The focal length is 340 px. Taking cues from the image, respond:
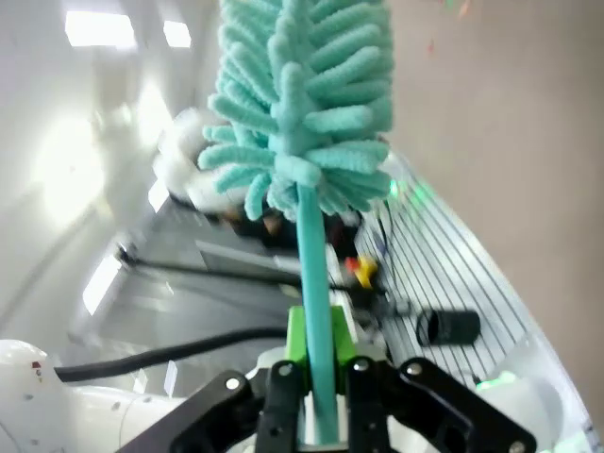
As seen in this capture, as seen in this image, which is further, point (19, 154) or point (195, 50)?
point (195, 50)

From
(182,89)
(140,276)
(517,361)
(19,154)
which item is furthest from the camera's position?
(182,89)

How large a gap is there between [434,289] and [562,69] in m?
0.564

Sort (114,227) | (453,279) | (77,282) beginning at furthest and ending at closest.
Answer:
1. (114,227)
2. (77,282)
3. (453,279)

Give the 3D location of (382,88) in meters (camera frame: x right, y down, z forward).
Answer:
(0.035, -0.063, 0.135)

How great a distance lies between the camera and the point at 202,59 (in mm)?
5258

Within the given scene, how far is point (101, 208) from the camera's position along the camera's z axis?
9.269ft

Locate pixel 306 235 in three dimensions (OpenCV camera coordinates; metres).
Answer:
(0.002, 0.001, 0.135)

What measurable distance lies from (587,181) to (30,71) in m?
2.452

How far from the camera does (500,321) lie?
503 mm

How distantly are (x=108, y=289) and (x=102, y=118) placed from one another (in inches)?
67.47

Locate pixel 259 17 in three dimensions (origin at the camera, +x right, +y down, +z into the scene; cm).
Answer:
(-1.9, -9.6, 12.9)

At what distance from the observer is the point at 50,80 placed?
164.7 centimetres

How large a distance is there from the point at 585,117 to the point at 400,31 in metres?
0.637

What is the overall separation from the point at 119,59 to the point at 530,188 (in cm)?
332.4

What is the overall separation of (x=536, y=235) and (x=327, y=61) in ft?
1.030

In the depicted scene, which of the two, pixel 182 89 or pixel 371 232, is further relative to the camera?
pixel 182 89

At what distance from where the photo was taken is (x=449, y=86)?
20.04 inches

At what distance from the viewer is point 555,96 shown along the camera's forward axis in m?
0.278

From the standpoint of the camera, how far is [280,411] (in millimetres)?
90

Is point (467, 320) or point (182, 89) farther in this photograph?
point (182, 89)

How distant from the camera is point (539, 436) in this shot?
1.015 ft

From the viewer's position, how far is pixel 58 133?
74.85 inches
